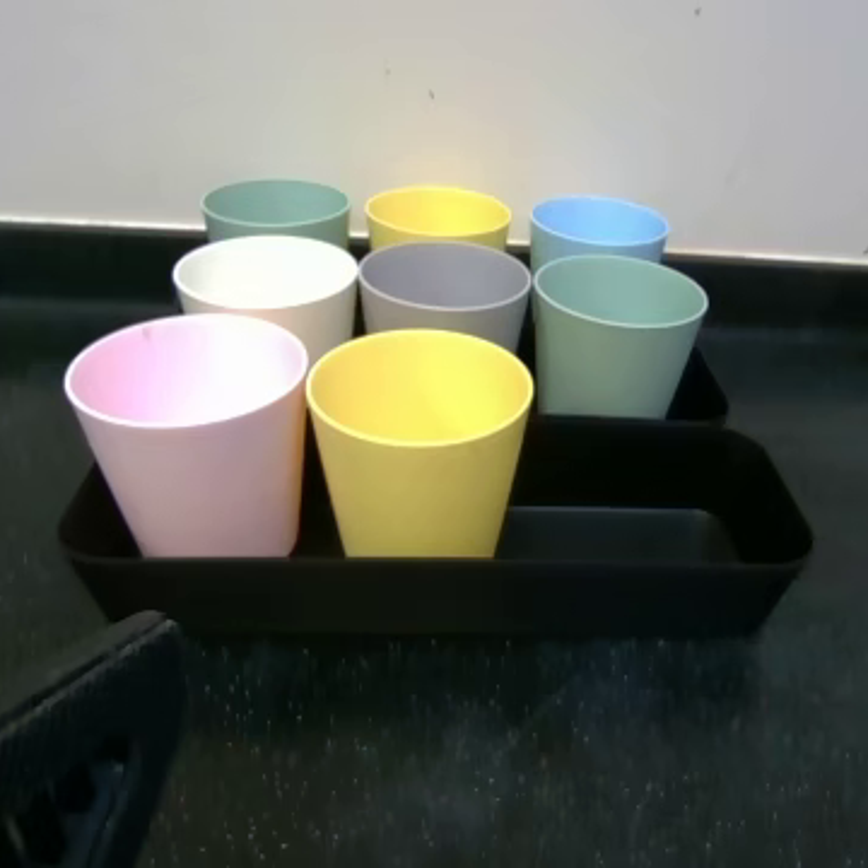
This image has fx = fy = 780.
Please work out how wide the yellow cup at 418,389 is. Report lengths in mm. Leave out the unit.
63

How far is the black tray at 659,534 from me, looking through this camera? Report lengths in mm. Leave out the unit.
336

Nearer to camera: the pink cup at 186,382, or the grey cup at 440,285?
pink cup

